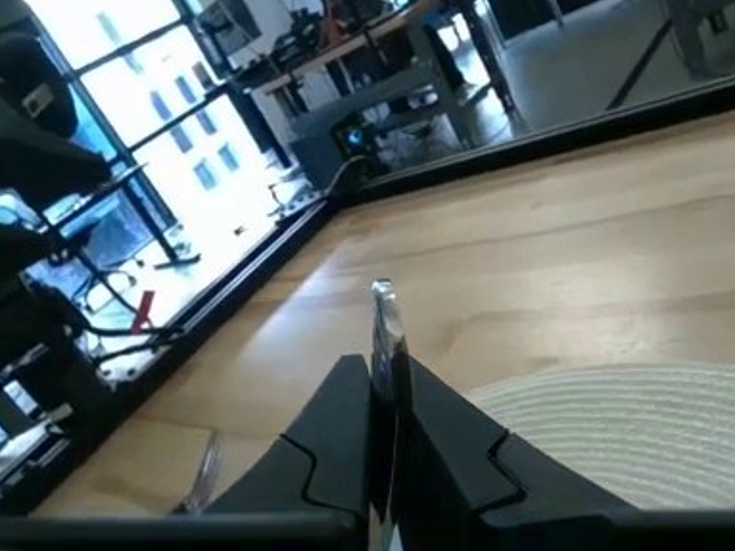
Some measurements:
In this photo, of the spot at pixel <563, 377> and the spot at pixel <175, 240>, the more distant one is the spot at pixel <175, 240>.
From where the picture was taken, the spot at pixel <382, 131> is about 371 cm away.
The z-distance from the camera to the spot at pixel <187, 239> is 447 cm.
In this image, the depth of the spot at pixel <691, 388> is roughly 27 cm.
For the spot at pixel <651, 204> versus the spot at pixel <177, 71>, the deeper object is the spot at pixel <177, 71>.
